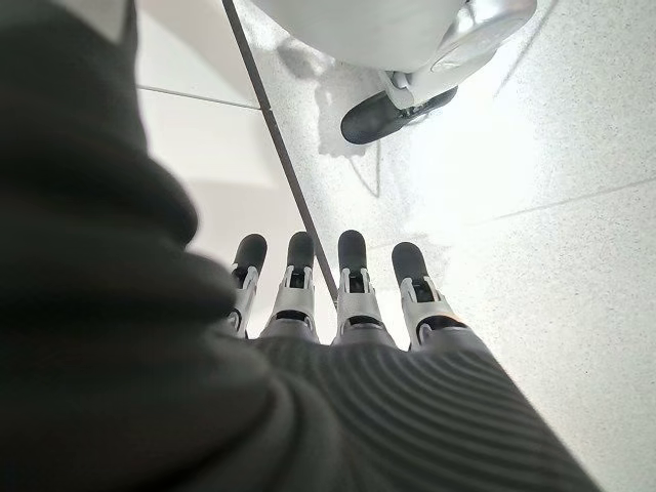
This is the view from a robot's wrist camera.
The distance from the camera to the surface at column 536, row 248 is 51.4 centimeters.
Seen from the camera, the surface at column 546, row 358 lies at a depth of 55.7 centimeters.
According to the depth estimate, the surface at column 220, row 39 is 42.7 centimeters from the camera.
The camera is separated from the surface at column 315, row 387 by 6.1 centimeters.
